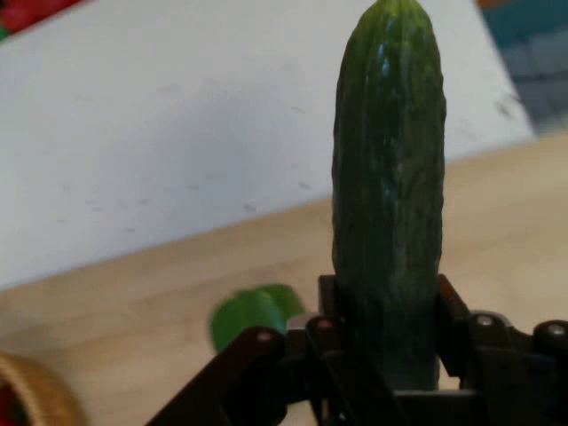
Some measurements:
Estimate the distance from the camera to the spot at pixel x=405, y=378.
About 159 mm

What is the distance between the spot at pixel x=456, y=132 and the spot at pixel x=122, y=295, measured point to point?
About 314 mm

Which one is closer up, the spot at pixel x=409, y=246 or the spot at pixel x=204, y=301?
The spot at pixel x=409, y=246

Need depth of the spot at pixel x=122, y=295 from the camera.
About 476 mm

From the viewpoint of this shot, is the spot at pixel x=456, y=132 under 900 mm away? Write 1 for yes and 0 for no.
1

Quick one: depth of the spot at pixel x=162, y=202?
About 495 mm

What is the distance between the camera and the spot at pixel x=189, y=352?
About 438 mm

